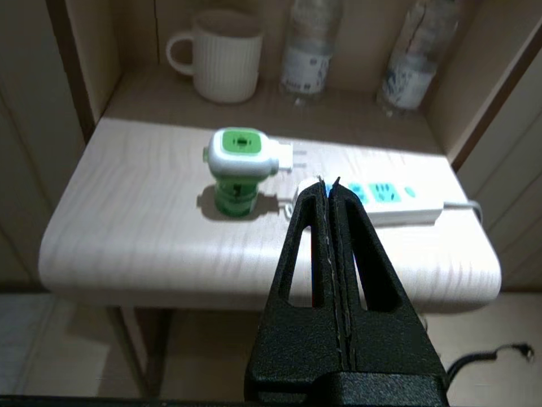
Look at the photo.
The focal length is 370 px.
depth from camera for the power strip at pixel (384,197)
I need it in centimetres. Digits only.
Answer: 39.2
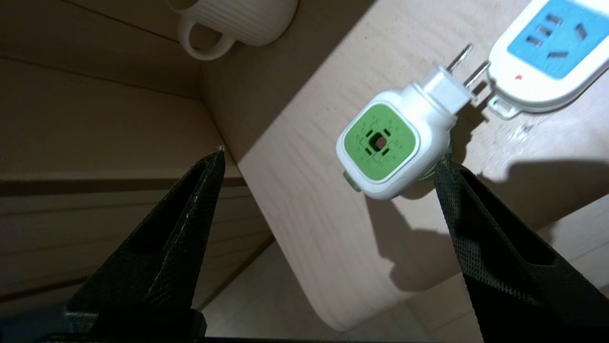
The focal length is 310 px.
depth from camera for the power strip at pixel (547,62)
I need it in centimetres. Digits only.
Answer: 16.4
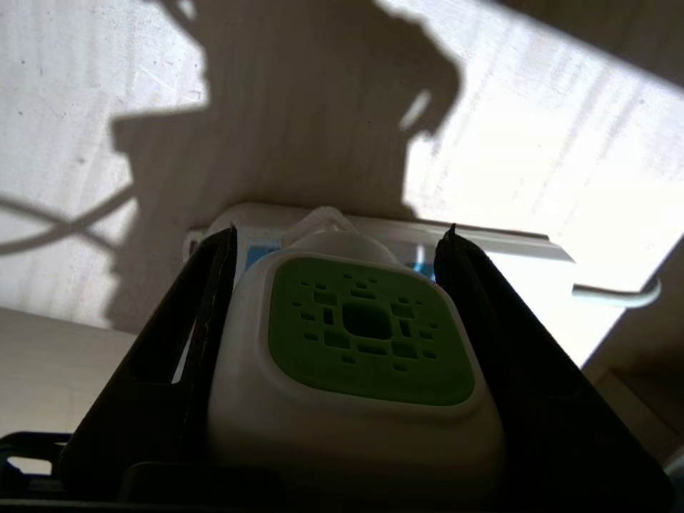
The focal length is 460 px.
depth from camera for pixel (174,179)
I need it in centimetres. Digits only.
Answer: 19.0
